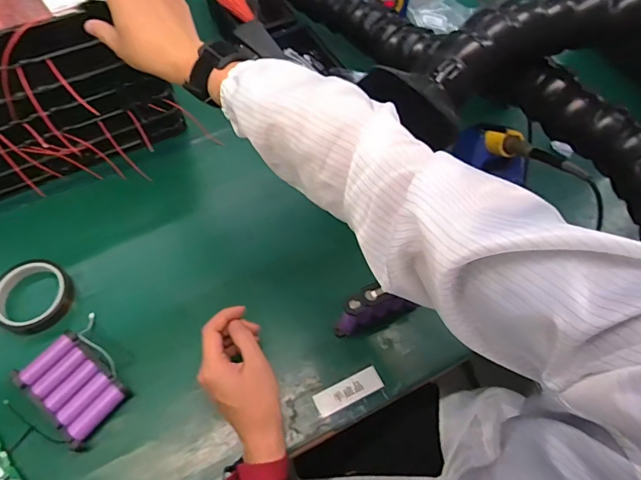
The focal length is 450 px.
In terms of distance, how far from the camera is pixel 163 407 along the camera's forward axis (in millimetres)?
513

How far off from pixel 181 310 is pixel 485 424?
438mm

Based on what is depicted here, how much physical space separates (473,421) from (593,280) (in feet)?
1.494

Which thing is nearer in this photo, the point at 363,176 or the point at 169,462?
the point at 363,176

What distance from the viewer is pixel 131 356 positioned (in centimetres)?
53.7

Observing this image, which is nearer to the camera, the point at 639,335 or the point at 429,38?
the point at 639,335

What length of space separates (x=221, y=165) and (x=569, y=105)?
0.525 m

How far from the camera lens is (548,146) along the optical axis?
25.33 inches

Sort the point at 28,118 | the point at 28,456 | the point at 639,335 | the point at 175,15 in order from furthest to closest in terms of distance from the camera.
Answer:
the point at 28,118 → the point at 28,456 → the point at 175,15 → the point at 639,335

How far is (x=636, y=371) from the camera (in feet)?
0.684

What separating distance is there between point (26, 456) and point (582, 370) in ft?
1.760

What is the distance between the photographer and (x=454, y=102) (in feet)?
1.699

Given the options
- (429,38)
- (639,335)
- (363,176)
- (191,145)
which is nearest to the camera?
(639,335)

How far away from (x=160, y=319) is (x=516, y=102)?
0.565 m

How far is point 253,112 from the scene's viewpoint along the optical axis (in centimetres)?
35.7

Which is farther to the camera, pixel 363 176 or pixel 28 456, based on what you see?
pixel 28 456

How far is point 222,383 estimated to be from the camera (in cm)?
44.5

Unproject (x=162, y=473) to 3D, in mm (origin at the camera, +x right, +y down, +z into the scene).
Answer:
(-169, 248, 475)

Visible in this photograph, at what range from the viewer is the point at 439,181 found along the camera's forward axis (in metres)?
0.302

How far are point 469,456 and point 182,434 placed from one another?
36.2 cm

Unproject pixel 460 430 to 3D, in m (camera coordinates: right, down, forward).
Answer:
(0.185, 0.254, 0.617)

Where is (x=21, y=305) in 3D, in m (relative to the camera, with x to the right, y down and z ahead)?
(-0.389, 0.085, 0.559)

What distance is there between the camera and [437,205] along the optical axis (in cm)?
28.1
